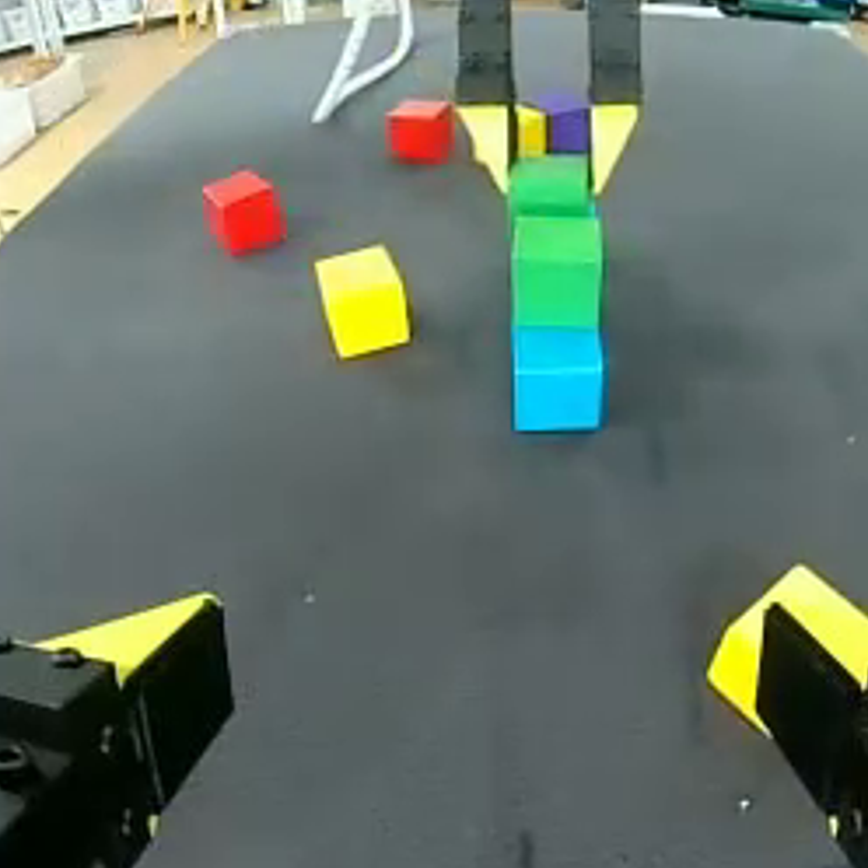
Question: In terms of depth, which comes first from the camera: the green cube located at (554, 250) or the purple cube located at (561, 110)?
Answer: the green cube

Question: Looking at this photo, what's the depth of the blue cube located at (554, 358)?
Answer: 25.0 centimetres

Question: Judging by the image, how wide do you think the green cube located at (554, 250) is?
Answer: 2.9 centimetres

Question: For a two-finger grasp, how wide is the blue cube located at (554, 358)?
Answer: 2.9 centimetres

